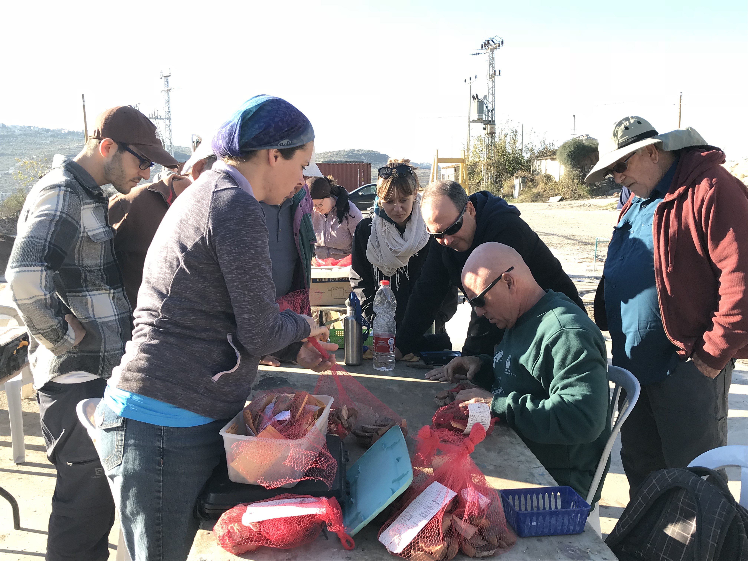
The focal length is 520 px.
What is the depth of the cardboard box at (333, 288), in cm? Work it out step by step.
Edges: (309, 287), (351, 287)
True size ≈ 31.8 cm
Size in pixels = 351 − 309 = 42 px
Distance from the camera = focal length × true size ÷ size in pixels = 520 × 31.8 ÷ 42 = 393.7 cm
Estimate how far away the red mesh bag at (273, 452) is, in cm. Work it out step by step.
Edges: (220, 434), (326, 434)
True size ≈ 29.2 cm
Size in pixels = 326 − 220 = 106 px
Distance from the camera = focal length × true size ÷ size in pixels = 520 × 29.2 ÷ 106 = 143.2 cm
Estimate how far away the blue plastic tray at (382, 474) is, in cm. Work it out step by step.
Edges: (399, 426), (351, 536)
True size ≈ 34.2 cm
Size in pixels = √((399 − 351)² + (536 − 426)²) = 120 px
Distance from the camera = focal length × true size ÷ size in pixels = 520 × 34.2 ÷ 120 = 148.2 cm
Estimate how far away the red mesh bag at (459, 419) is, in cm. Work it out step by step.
Edges: (436, 411), (494, 424)
True size ≈ 22.6 cm
Size in pixels = √((494 − 436)² + (424 − 411)²) = 59 px
Distance from the camera = focal length × true size ÷ size in pixels = 520 × 22.6 ÷ 59 = 199.2 cm
